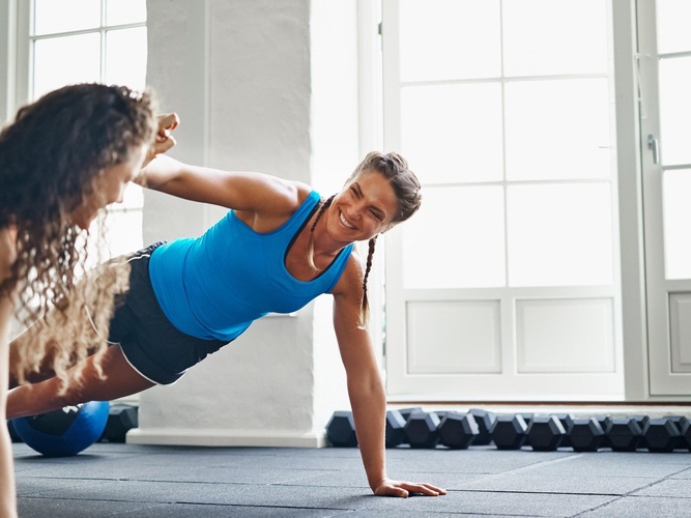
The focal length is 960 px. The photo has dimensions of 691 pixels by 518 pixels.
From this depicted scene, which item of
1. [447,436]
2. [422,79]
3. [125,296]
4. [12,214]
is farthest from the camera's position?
[422,79]

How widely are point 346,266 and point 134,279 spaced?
56cm

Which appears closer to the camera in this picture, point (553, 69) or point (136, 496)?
point (136, 496)

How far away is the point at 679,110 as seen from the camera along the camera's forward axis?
4485mm

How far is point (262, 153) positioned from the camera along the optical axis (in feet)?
14.3

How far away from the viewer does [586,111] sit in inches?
182

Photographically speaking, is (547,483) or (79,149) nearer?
(79,149)

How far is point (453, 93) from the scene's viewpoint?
482 centimetres

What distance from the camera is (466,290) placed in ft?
15.3

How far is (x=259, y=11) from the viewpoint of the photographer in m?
4.41

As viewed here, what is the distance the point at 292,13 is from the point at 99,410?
6.42ft

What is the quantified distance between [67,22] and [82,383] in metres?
3.24

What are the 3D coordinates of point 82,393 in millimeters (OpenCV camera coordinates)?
(-718, 366, 2630)

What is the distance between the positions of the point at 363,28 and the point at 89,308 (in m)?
3.02

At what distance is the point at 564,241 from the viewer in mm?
4606

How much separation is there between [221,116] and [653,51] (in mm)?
2043

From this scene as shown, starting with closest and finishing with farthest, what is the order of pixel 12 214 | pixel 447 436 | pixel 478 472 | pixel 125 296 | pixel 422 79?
pixel 12 214 → pixel 125 296 → pixel 478 472 → pixel 447 436 → pixel 422 79

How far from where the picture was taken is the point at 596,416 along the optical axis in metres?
4.14

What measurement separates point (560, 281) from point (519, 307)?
234 millimetres

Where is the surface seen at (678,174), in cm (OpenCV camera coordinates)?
(155, -39, 446)

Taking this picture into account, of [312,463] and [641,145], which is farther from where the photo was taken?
[641,145]

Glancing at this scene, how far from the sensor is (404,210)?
238cm

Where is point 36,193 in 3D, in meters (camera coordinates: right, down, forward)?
(-0.50, -0.11, 1.56)
